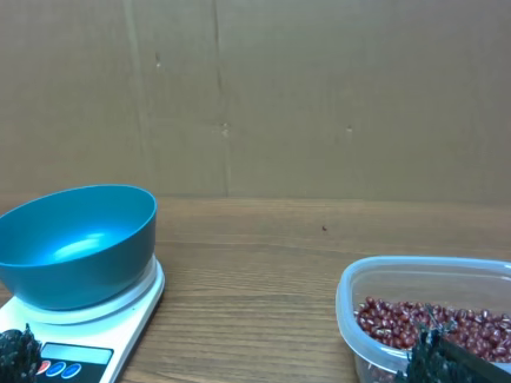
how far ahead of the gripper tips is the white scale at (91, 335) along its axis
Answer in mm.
188 mm from the fingertips.
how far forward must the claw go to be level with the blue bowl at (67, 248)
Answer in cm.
Roughly 30.5 cm.
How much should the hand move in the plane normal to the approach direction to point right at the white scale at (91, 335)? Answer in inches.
You'd move 4.8 in to the left and 6.7 in down.
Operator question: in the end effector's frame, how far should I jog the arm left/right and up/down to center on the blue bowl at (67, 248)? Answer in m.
To center the blue bowl at (67, 248) on the tool axis, the gripper moves 0.184 m to the left and 0.148 m down.
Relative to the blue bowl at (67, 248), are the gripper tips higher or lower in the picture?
In the picture, the gripper tips appear lower than the blue bowl at (67, 248).
